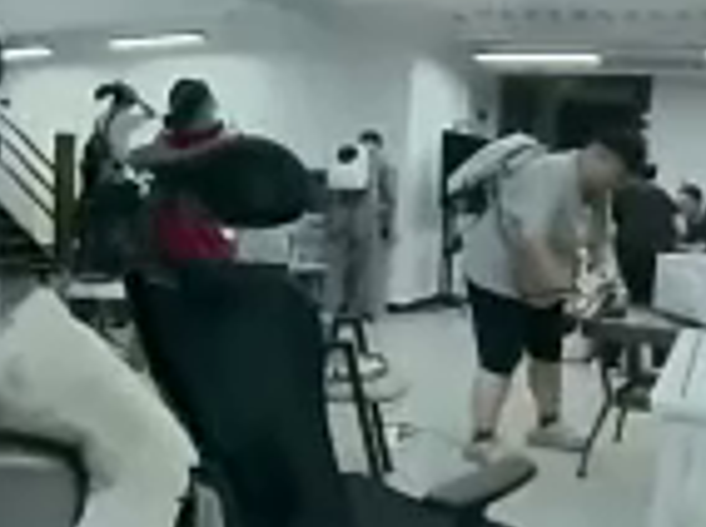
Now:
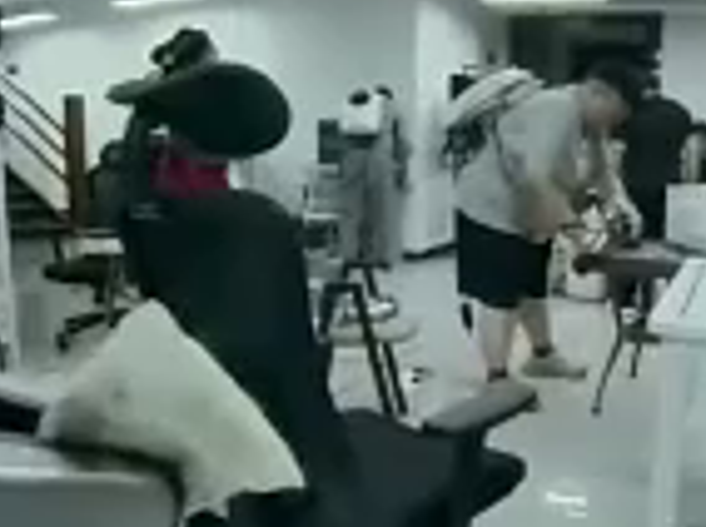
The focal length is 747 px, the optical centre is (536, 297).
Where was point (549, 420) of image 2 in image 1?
[544, 488]
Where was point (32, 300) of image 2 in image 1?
hidden
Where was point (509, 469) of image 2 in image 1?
out of view
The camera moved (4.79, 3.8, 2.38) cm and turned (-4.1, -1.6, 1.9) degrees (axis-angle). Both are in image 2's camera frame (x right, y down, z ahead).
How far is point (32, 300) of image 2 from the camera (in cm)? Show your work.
Same point in image 1: hidden, so can't triangulate
Estimated depth ≈ 417.7 cm
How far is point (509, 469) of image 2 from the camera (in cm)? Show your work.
Same point in image 1: out of view, so can't triangulate
Estimated depth ≈ 141.9 cm
